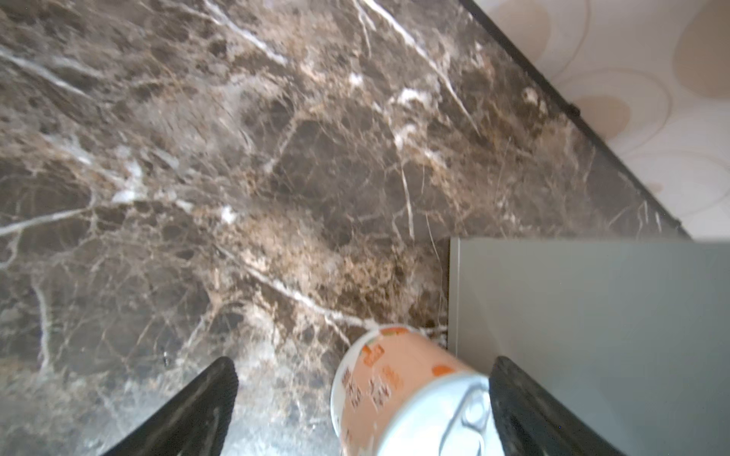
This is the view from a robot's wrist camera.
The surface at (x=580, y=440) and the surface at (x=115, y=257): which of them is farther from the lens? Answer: The surface at (x=115, y=257).
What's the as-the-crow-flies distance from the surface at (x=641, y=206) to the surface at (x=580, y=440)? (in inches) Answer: 11.3 inches.
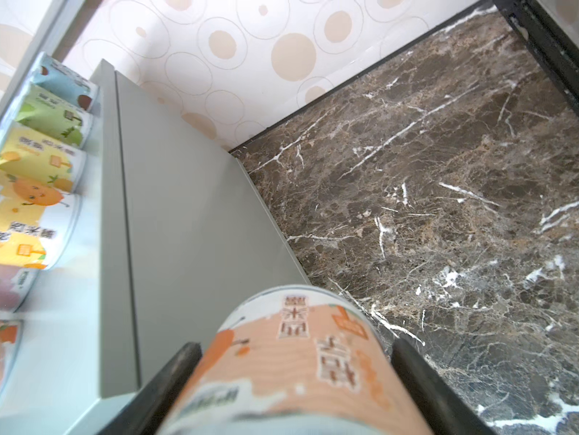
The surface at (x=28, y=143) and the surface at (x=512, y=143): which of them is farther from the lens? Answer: The surface at (x=512, y=143).
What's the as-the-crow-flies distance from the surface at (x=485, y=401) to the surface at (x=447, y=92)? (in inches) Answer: 17.6 inches.
